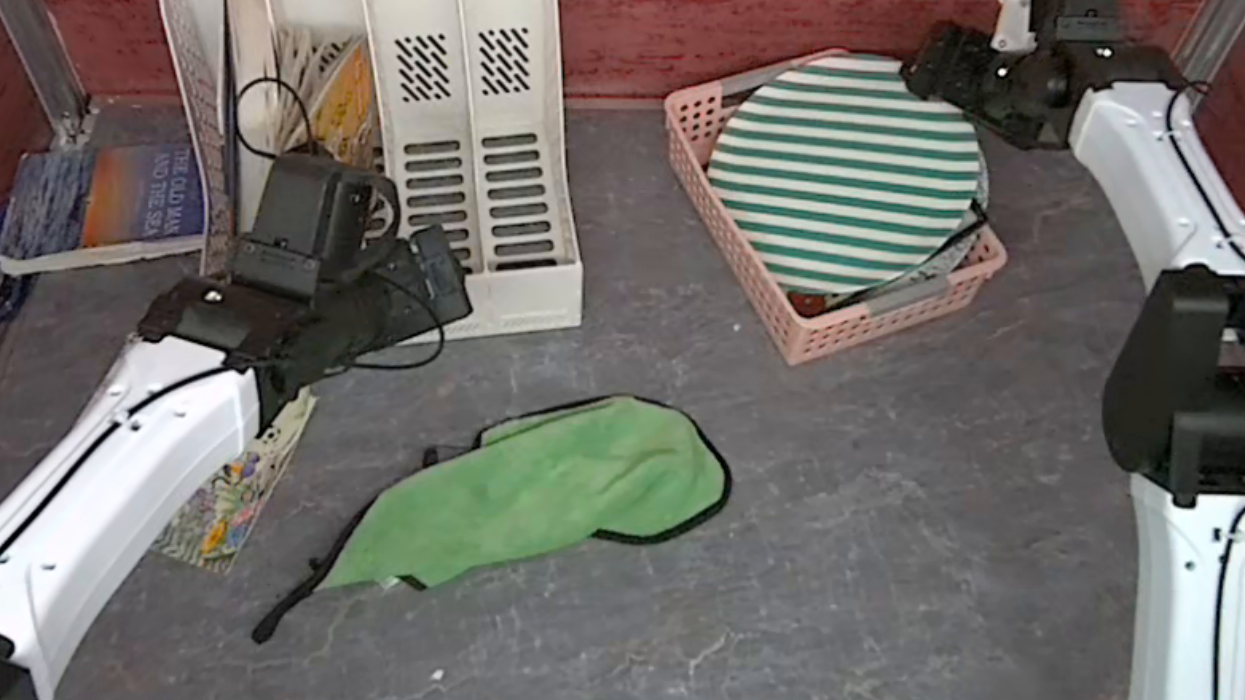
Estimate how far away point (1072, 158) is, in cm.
78.8
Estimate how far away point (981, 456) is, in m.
0.982
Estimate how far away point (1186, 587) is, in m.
0.647
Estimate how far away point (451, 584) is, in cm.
90.0
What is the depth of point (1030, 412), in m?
1.001
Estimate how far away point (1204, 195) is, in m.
0.679
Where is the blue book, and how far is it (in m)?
(50, 190), 1.134 m
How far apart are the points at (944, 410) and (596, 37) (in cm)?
50.8
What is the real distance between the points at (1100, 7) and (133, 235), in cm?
85.4
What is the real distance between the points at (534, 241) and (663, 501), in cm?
29.9
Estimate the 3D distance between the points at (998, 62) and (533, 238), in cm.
44.9
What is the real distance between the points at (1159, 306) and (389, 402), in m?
0.619
